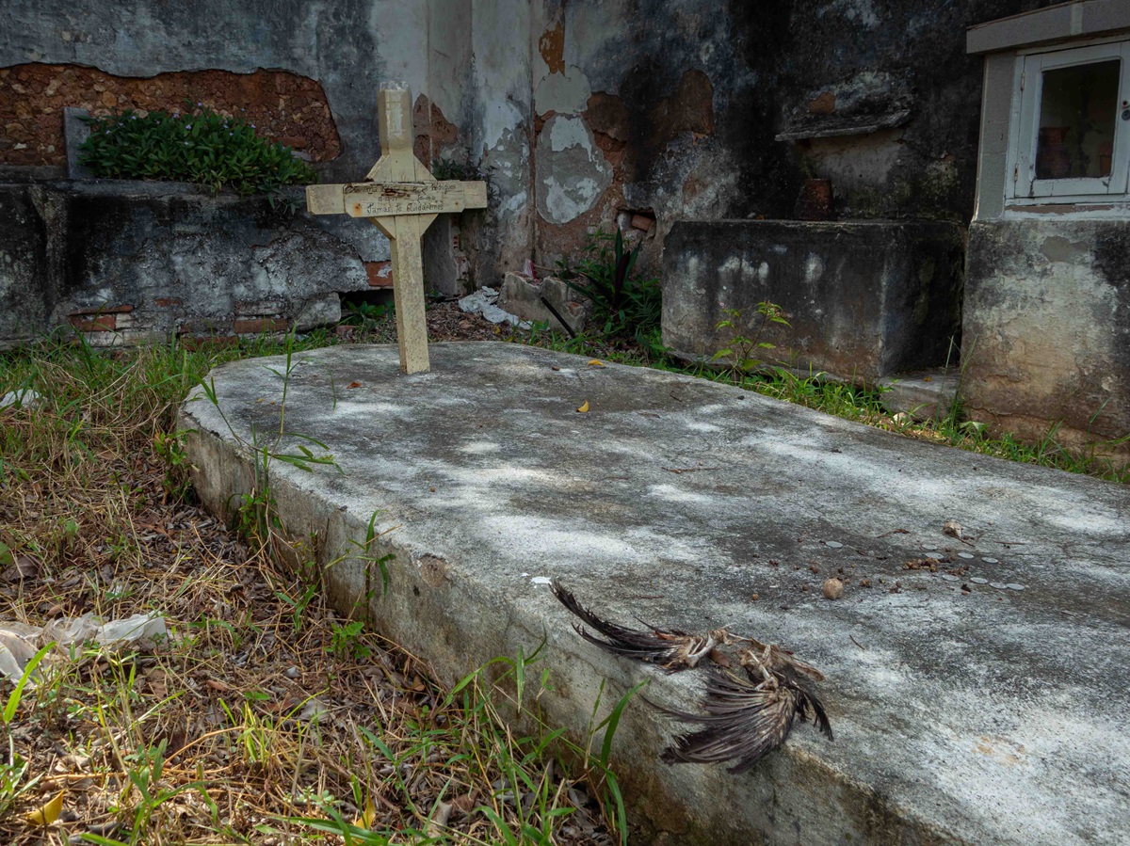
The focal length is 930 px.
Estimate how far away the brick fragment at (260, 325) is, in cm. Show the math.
Opposite edges: (233, 325), (287, 324)
Physical span ≈ 29.4 cm
Span in the image = √((287 − 233)² + (325 − 324)²) = 54 px
Depth = focal length × physical span ÷ span in the image = 930 × 29.4 ÷ 54 = 506.3 cm
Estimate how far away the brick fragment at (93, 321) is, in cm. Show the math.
Opposite edges: (70, 322), (116, 321)
Physical span ≈ 22.5 cm
Span in the image = √((116 − 70)² + (322 − 321)²) = 46 px
Depth = focal length × physical span ÷ span in the image = 930 × 22.5 ÷ 46 = 454.9 cm
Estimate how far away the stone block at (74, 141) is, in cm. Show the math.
Opposite edges: (75, 107), (80, 179)
Physical span ≈ 39.1 cm
Span in the image = √((80 − 75)² + (179 − 107)²) = 72 px
Depth = focal length × physical span ÷ span in the image = 930 × 39.1 ÷ 72 = 505.0 cm
